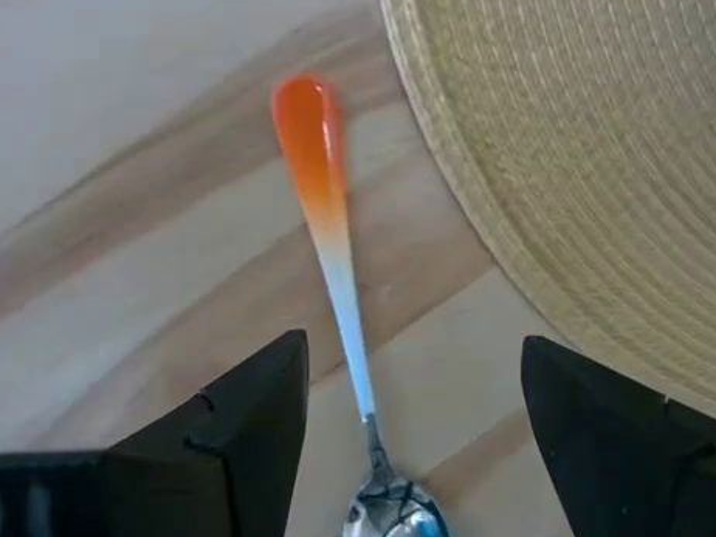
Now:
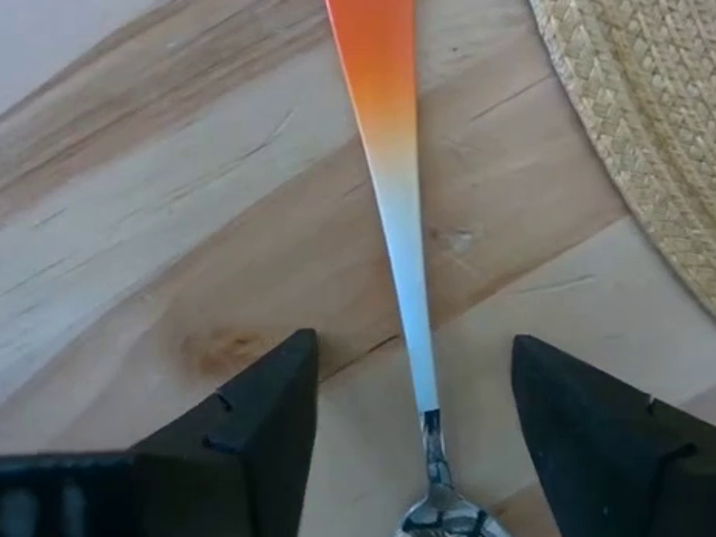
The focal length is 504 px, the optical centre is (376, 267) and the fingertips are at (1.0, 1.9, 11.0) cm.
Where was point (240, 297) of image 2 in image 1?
[222, 346]
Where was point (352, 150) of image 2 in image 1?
[301, 232]
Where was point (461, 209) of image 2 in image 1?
[382, 269]
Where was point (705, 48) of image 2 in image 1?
[535, 152]
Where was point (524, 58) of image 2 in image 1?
[418, 163]
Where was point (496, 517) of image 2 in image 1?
[421, 485]
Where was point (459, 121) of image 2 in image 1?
[376, 208]
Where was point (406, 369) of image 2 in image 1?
[350, 384]
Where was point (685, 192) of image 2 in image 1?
[531, 248]
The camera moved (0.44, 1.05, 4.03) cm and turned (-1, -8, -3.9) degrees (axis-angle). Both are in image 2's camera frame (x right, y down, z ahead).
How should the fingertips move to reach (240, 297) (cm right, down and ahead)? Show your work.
In image 1: (222, 346)
Lens distortion: small
With the camera's turn undone = (222, 346) rotated by (1, 8, 3.9) degrees = (292, 327)
Disparity in x = 292 − 240 = 52 px
Pixels from centre = 292 − 376 = -84 px
Depth = (focal length × move right − pixels from centre × move ahead) ÷ disparity = (504 × 0.44 − (-84) × 4.03) ÷ 52 = (221.76 − (-338.52)) ÷ 52 = 560.28 ÷ 52 = 10.8 cm
Right of the camera = (x − centre x) × depth ÷ focal length = (240 − 376) × 10.8 ÷ 504 = -2.9 cm
Down from the camera = (y − centre y) × depth ÷ focal length = (297 − 267) × 10.8 ÷ 504 = 0.6 cm
From the fingertips = (right, down, depth) − fingertips = (-2.9, 0.6, 10.8) − (1.0, 1.9, 11.0) = (-3.9, -1.3, -0.2) cm
Between the fingers? maybe
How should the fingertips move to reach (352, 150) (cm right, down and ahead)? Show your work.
In image 1: (301, 232)
Lens distortion: small
With the camera's turn undone = (301, 232) rotated by (1, 8, 3.9) degrees = (375, 221)
Disparity in y = 221 − 150 = 71 px
Pixels from centre = 221 − 267 = -46 px
Depth = (focal length × move down − pixels from centre × move ahead) ÷ disparity = (504 × 1.05 − (-46) × 4.03) ÷ 71 = (529.2 − (-185.38)) ÷ 71 = 714.58 ÷ 71 = 10.1 cm
Right of the camera = (x − centre x) × depth ÷ focal length = (352 − 376) × 10.1 ÷ 504 = -0.5 cm
Down from the camera = (y − centre y) × depth ÷ focal length = (150 − 267) × 10.1 ÷ 504 = -2.3 cm
From the fingertips = (right, down, depth) − fingertips = (-0.5, -2.3, 10.1) − (1.0, 1.9, 11.0) = (-1.5, -4.2, -0.9) cm
Between the fingers? no
